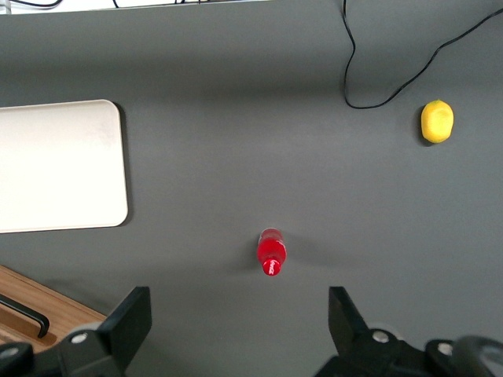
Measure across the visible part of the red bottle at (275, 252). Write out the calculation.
Physical span ≈ 5.1 cm
Endpoints: (256, 252), (286, 252)
Span in pixels = 286 - 256 = 30 px
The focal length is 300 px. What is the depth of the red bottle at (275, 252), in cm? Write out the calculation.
Depth = focal length · physical span / span in pixels = 300 · 5.1 / 30 = 51.0 cm
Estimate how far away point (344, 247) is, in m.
0.635
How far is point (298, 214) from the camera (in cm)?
63.4
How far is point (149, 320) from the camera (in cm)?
13.7
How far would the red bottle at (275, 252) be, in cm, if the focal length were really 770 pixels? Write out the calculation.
Depth = focal length · physical span / span in pixels = 770 · 5.1 / 30 = 130.9 cm
